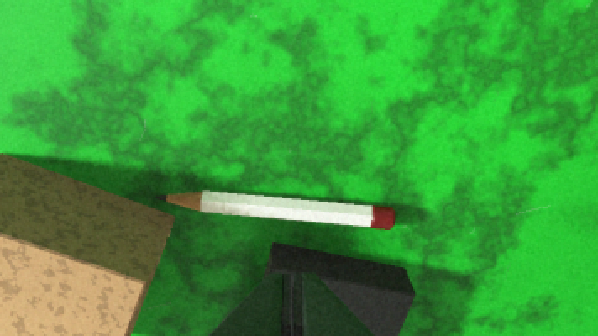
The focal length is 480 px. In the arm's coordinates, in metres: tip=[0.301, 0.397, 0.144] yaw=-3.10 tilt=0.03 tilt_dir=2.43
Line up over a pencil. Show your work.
Pencil: at (286, 209)
Going straight down, the gripper lands at: (289, 183)
Offset right in the picture ≈ -0.001 m
Offset up in the picture ≈ -0.008 m
Picture right, in the arm's axes = (cos(yaw), sin(yaw)) = (cos(-3.10), sin(-3.10)) = (-0.999, -0.042)
Picture up, in the arm's axes = (-sin(yaw), cos(yaw)) = (0.042, -0.999)
Move = offset right × picture right + offset up × picture up = -0.001 × (-0.999, -0.042) + (-0.008) × (0.042, -0.999) = (0.001, 0.008) m
New position = tip + move = (0.301, 0.397) + (0.001, 0.008) = (0.302, 0.405) m
Length of the move = √(0.001² + 0.008²) = 0.008 m
Lined up before moving (within 0.02 m)? 0.008 < 0.02, so yes
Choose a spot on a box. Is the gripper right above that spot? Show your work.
Box: at (29, 283)
Going straight down, the gripper lands at: (289, 183)
Offset right in the picture ≈ -0.092 m
Offset up in the picture ≈ -0.015 m
Picture right, in the arm's axes = (cos(yaw), sin(yaw)) = (cos(-3.10), sin(-3.10)) = (-0.999, -0.042)
Picture up, in the arm's axes = (-sin(yaw), cos(yaw)) = (0.042, -0.999)
Move = offset right × picture right + offset up × picture up = -0.092 × (-0.999, -0.042) + (-0.015) × (0.042, -0.999) = (0.091, 0.019) m
New position = tip + move = (0.301, 0.397) + (0.091, 0.019) = (0.392, 0.416) m
Length of the move = √(0.091² + 0.019²) = 0.093 m
Lined up (within 0.02 m)? 0.093 ≥ 0.02, so no
